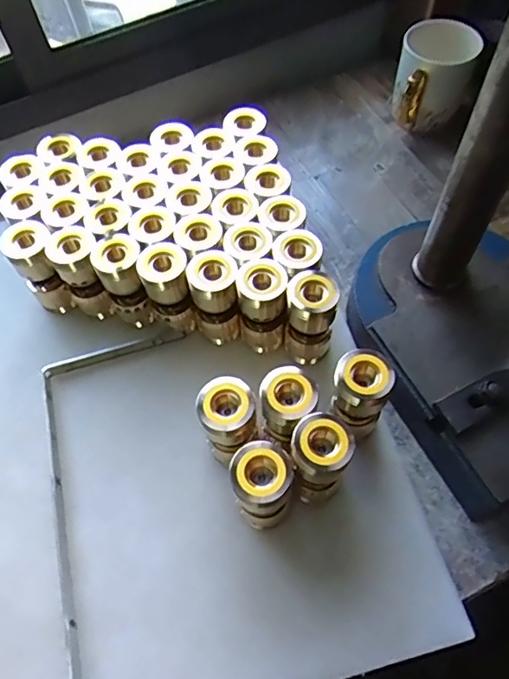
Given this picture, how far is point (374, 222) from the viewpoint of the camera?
54.8cm

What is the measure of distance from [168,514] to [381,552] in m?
0.169

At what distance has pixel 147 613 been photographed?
373 mm

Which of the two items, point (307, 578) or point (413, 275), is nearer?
point (307, 578)

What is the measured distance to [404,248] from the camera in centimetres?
47.3

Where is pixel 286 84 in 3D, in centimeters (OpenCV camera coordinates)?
(5.0, -40.1, 80.3)

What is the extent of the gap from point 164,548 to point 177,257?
0.766 ft

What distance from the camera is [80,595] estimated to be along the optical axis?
377mm

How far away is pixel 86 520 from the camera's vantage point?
1.337 ft

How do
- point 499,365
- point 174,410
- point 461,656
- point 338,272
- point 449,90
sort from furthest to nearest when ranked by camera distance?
point 461,656 > point 449,90 > point 338,272 > point 174,410 > point 499,365

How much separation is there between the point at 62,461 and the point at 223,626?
0.603 ft

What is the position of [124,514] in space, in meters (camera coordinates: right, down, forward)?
(-0.105, 0.142, 0.412)

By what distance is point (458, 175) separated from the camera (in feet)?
1.146

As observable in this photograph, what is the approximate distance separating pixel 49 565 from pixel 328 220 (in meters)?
0.421

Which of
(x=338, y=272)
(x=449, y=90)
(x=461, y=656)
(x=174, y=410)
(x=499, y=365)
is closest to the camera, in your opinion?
(x=499, y=365)

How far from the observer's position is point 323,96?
0.672m

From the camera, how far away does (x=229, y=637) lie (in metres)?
0.366

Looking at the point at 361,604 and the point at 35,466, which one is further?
the point at 35,466

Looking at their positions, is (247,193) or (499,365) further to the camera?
(247,193)

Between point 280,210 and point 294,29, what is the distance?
455 mm

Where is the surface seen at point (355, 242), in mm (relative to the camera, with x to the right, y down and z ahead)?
(108, -104, 545)

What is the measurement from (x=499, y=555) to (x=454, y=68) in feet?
1.609

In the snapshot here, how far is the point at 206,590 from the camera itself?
0.384 m
